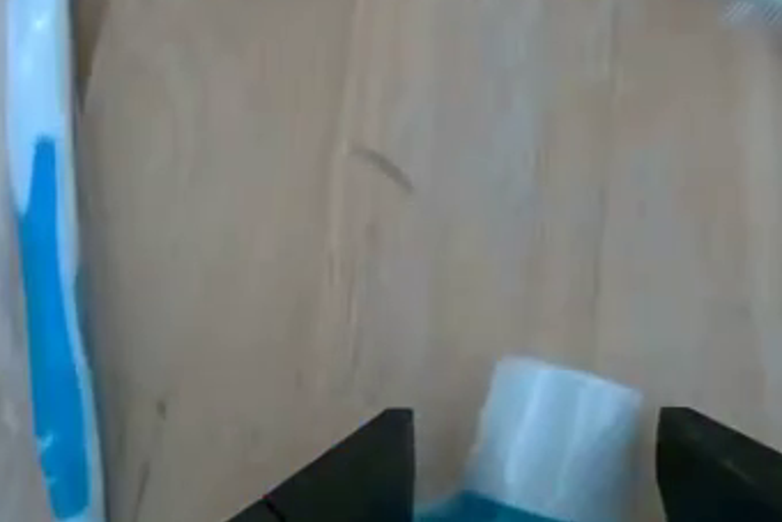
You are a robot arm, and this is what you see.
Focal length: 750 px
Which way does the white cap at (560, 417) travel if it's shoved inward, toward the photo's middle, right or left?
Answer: Left
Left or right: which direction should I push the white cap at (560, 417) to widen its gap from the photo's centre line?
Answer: Right
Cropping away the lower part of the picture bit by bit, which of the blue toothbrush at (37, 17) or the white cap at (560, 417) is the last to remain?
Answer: The blue toothbrush
